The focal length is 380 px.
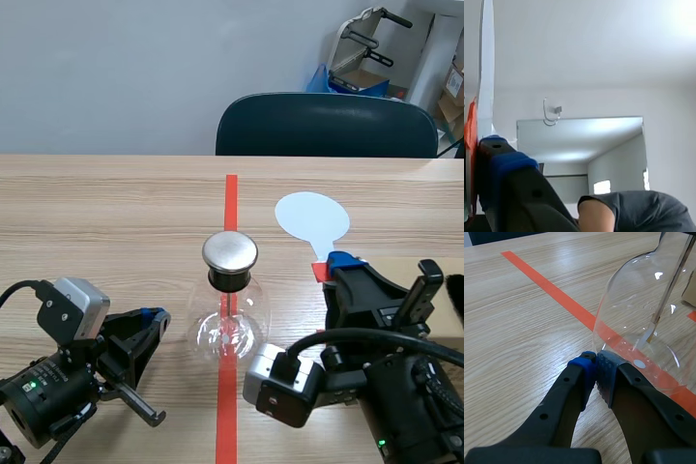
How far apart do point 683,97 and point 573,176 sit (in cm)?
107.1

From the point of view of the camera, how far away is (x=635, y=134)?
9.245 ft

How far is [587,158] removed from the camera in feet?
10.48

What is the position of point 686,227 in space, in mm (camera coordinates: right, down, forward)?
(327, 350, 1219)

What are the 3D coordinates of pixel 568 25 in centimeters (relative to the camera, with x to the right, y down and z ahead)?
(-6.0, -43.7, 185.8)

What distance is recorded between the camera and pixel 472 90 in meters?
2.54

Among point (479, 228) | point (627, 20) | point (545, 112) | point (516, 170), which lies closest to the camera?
point (516, 170)

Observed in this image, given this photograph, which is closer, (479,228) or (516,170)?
(516,170)

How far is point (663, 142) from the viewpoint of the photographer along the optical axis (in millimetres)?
2734

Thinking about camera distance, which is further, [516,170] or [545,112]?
[545,112]

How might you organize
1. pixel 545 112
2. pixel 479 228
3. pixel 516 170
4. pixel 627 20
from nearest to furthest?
pixel 516 170
pixel 479 228
pixel 627 20
pixel 545 112

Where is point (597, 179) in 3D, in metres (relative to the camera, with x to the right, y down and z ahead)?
(0.146, 0.567, 3.357)

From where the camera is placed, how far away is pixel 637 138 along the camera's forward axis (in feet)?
9.14

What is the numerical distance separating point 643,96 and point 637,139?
31.5 cm

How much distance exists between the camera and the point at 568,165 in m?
3.18

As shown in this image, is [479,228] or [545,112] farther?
[545,112]

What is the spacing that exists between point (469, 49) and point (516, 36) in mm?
287

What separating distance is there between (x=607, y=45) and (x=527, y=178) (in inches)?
80.82

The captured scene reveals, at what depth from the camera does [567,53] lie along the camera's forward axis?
7.120 ft

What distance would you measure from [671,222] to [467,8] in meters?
1.19

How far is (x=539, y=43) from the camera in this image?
202.1 centimetres

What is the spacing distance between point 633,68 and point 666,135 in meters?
0.60

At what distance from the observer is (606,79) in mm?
2607
